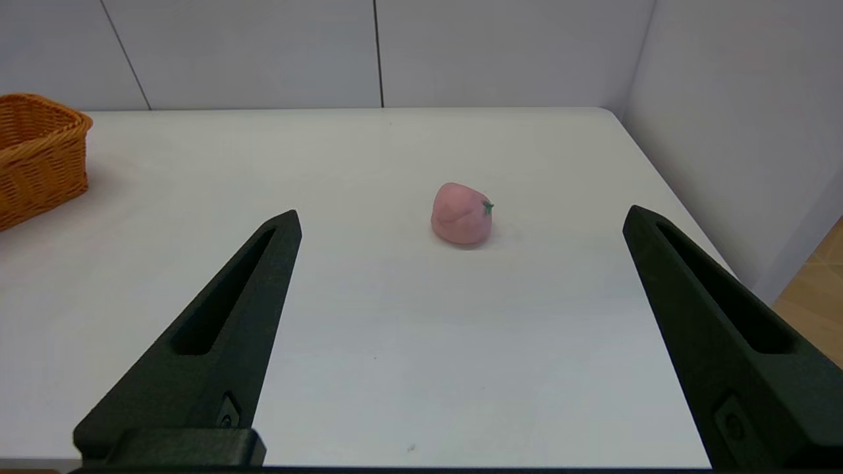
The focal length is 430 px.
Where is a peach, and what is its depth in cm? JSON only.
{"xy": [462, 215], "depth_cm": 37.5}
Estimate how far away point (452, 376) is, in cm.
28.9
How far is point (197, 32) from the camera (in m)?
0.59
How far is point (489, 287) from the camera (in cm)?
35.3
